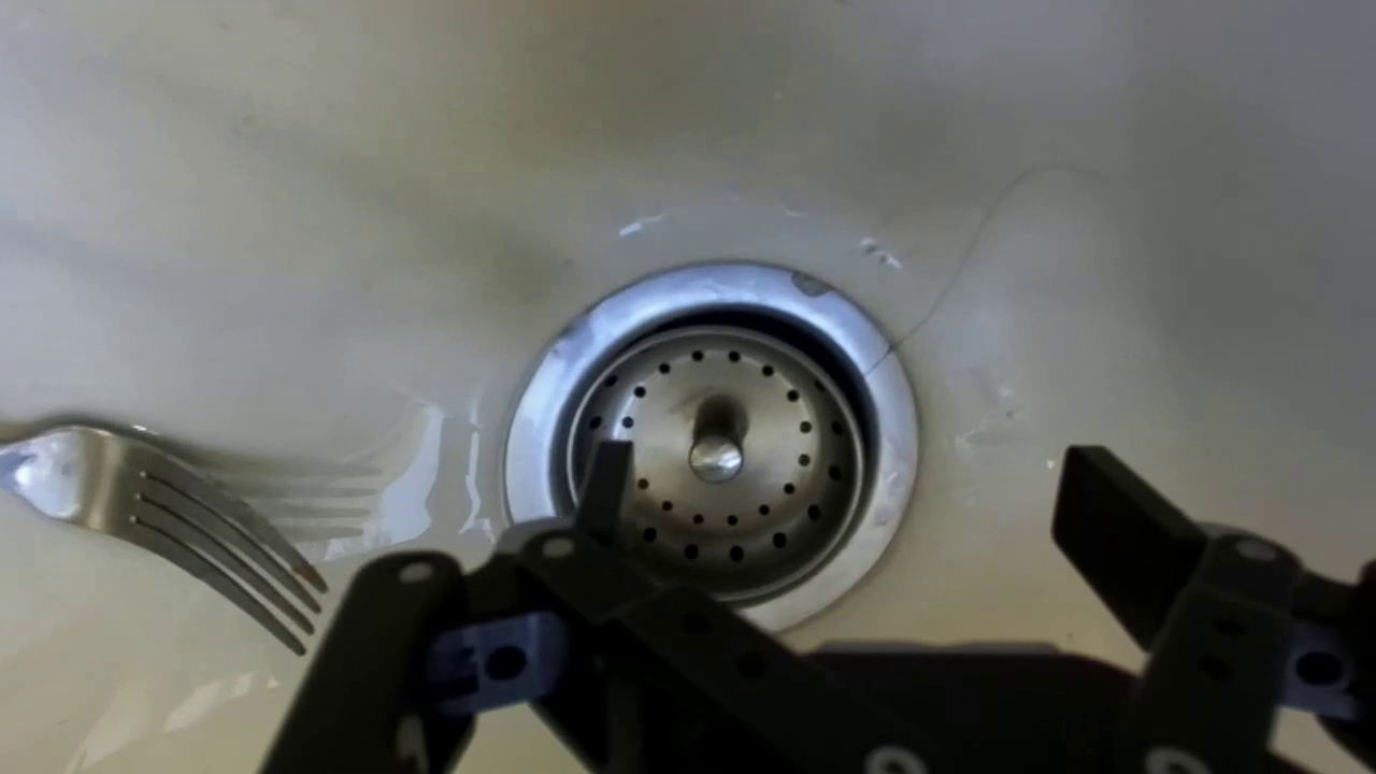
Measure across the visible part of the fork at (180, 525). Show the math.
Physical span ~ 7.3 cm
Opposite edges: (24, 439), (320, 602)
Span in the image = sqrt((320 - 24)**2 + (602 - 439)**2) = 338 px
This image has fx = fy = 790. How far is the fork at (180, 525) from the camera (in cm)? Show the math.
Depth = focal length * physical span / span in the image = 790 * 7.3 / 338 = 17.1 cm
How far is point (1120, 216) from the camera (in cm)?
19.4
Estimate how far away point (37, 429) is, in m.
0.175
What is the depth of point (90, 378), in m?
0.174
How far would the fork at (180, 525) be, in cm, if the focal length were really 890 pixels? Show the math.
Depth = focal length * physical span / span in the image = 890 * 7.3 / 338 = 19.2 cm
